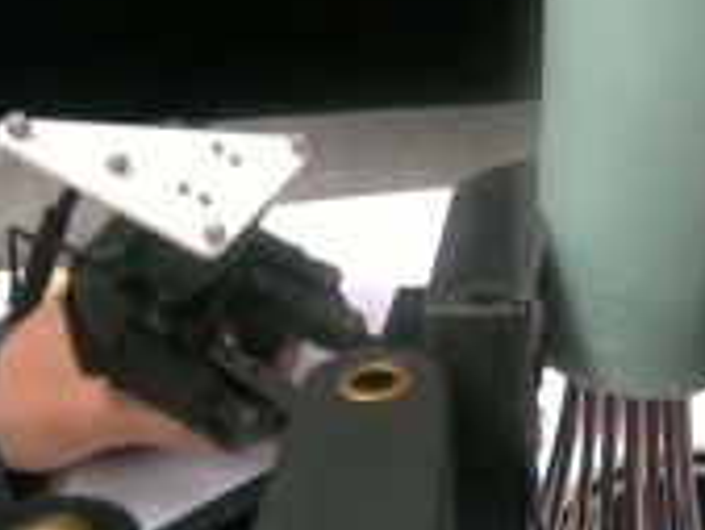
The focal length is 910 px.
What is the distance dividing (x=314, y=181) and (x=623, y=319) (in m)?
1.326

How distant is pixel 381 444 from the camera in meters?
0.067

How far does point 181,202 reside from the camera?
0.953 ft

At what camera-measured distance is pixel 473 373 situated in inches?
3.09

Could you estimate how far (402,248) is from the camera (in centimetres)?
47.8

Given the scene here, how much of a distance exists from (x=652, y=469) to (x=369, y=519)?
0.050m

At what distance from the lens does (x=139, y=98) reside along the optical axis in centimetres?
137.1

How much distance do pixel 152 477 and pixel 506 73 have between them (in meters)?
1.066

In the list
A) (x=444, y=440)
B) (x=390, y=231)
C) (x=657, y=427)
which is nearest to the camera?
(x=444, y=440)

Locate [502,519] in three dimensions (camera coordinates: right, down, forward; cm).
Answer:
(1.4, 2.3, 8.2)

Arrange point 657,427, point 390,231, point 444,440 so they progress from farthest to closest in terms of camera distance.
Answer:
point 390,231, point 657,427, point 444,440

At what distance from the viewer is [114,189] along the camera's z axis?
0.285 meters

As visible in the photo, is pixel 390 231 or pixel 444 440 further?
pixel 390 231

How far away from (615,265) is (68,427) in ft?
0.969

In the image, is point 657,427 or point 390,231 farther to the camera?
point 390,231

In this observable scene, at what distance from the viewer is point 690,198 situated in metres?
0.084

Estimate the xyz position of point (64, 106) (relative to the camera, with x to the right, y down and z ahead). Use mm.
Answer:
(-397, -228, 1379)

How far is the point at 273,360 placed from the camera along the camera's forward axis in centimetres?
37.0

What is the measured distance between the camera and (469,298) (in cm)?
7.9

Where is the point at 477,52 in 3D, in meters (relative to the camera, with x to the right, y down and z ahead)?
(0.186, -0.314, 1.316)

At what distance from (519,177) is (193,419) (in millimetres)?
238
